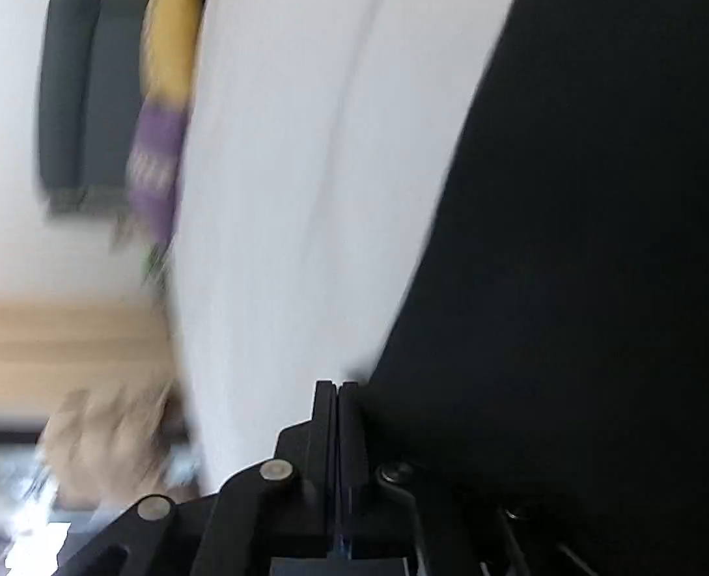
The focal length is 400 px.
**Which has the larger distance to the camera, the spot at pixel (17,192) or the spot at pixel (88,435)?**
The spot at pixel (17,192)

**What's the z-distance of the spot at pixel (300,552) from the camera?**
0.07m

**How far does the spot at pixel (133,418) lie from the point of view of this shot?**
1.35m

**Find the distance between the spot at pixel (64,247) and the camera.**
2.02m

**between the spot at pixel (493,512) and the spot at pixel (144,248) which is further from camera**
The spot at pixel (144,248)

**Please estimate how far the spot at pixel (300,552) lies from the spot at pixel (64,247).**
2.66m

